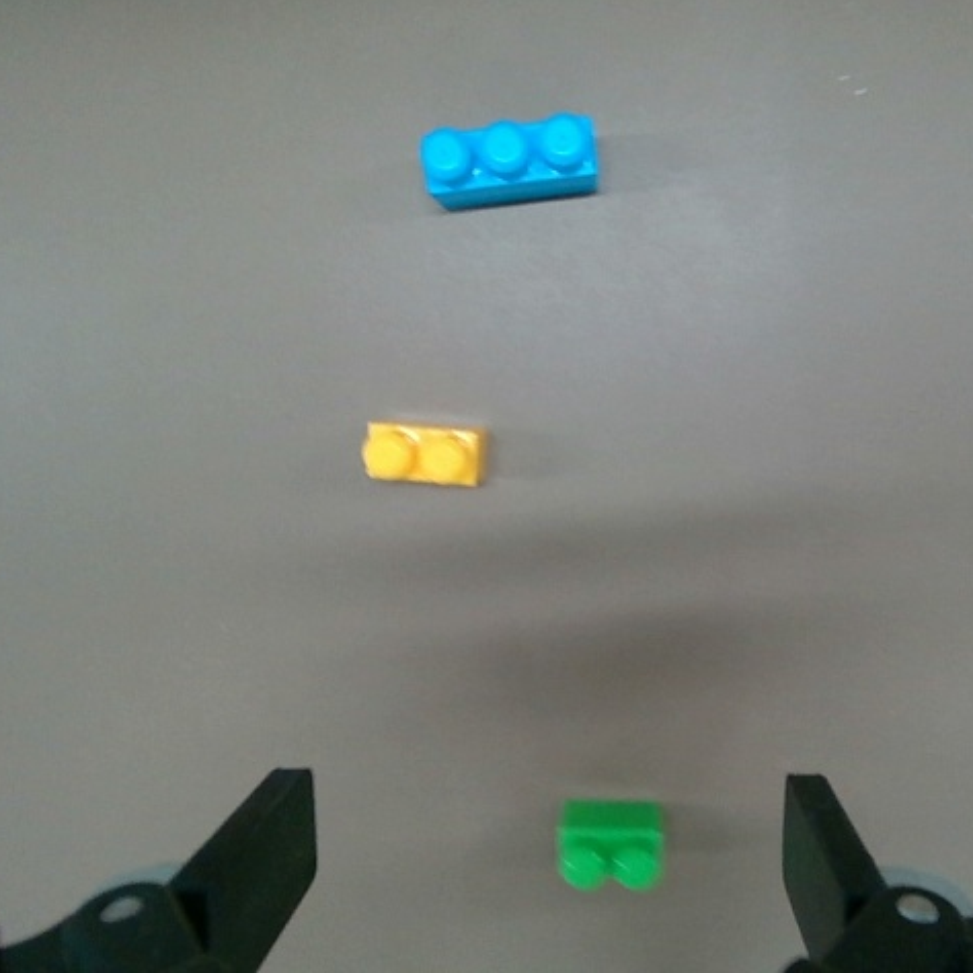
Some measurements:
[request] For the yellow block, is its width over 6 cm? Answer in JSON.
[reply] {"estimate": false}
